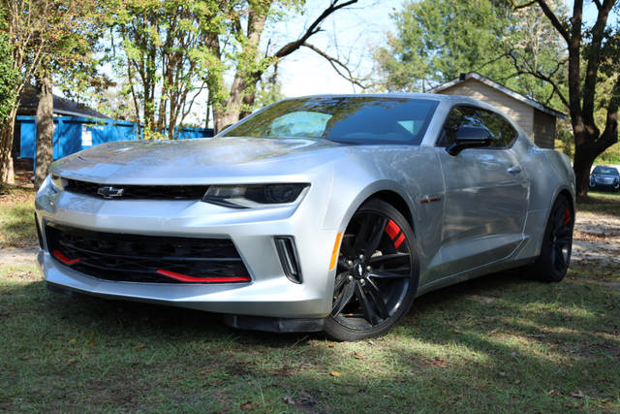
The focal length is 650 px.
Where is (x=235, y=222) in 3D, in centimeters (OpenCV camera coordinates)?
(-35, 7, 306)

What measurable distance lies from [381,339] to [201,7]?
1009 cm

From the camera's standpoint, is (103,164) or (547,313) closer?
(103,164)

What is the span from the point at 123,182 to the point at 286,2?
13.9 m

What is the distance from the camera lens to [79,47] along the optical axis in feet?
45.7

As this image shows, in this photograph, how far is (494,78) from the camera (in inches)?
1982

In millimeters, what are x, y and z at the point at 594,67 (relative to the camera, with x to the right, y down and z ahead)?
(8904, -4369, 20438)

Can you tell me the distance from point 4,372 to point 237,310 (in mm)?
1062

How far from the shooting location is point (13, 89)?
12.3 meters

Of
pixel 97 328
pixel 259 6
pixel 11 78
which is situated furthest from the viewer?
pixel 259 6

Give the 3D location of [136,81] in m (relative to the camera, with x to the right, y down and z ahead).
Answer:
(-3.38, -2.43, 12.70)

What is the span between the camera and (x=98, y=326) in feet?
11.9

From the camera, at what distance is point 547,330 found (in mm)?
4047

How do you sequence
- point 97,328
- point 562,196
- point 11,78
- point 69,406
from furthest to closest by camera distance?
point 11,78 → point 562,196 → point 97,328 → point 69,406

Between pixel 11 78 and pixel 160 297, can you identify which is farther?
pixel 11 78

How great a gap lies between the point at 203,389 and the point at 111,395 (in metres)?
0.37

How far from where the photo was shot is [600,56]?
778 inches

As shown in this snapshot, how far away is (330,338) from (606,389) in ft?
4.46

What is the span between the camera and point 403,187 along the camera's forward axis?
147 inches

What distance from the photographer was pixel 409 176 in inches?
150

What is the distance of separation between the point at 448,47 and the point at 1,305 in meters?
55.0

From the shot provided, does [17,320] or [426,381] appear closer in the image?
[426,381]

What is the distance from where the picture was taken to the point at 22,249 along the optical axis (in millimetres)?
6523
